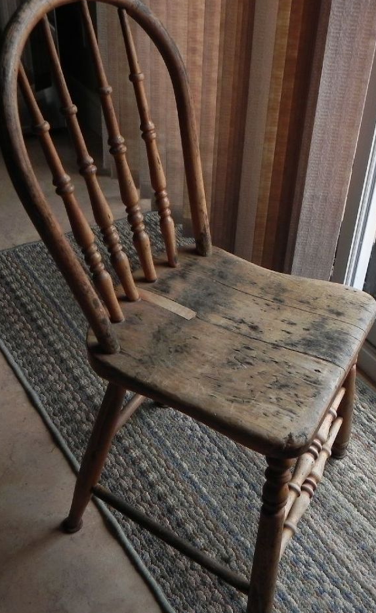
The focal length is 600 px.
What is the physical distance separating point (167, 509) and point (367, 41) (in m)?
1.03

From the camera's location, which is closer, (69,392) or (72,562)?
(72,562)

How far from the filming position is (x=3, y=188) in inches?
94.3

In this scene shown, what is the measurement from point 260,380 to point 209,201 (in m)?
1.02

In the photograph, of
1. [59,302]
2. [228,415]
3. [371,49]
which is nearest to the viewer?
[228,415]

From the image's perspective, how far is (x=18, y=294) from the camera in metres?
1.83

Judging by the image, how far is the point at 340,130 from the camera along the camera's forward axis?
1.32m

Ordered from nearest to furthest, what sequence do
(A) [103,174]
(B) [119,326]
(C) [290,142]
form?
(B) [119,326], (C) [290,142], (A) [103,174]

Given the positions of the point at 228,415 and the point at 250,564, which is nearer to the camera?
the point at 228,415

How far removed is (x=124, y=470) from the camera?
1309 mm

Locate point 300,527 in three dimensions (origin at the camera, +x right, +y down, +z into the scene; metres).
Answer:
(0.23, 0.44, 1.21)

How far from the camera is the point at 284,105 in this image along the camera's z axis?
1.45 m

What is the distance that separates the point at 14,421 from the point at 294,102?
3.30ft

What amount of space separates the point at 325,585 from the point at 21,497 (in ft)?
2.07

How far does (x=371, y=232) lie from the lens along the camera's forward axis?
154cm

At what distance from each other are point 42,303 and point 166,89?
0.76 meters

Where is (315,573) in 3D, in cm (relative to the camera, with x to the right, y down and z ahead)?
(24, 50, 114)

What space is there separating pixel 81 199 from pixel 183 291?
1.34 metres

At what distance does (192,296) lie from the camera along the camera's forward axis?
3.51 ft

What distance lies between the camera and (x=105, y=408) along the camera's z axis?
1025 mm

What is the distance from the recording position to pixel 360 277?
63.4 inches

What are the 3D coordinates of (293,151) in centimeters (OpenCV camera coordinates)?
(26, -38, 149)

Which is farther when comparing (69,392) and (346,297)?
(69,392)
